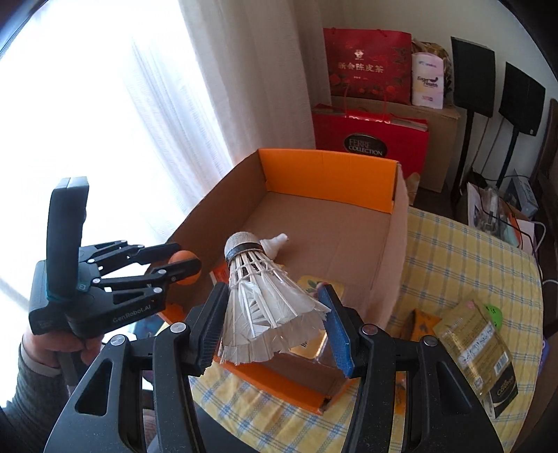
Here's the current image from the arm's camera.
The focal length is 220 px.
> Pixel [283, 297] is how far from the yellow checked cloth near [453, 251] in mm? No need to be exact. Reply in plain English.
In the real scene, the yellow checked cloth near [453, 251] and pixel [283, 297] are separated by 303mm, point to point.
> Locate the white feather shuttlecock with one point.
[265, 296]
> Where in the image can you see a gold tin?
I'd need a view that shows the gold tin, and this one doesn't.
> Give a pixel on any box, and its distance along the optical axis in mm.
[328, 178], 324mm
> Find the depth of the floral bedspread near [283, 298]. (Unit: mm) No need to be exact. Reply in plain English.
I'd need a view that shows the floral bedspread, and this one doesn't.
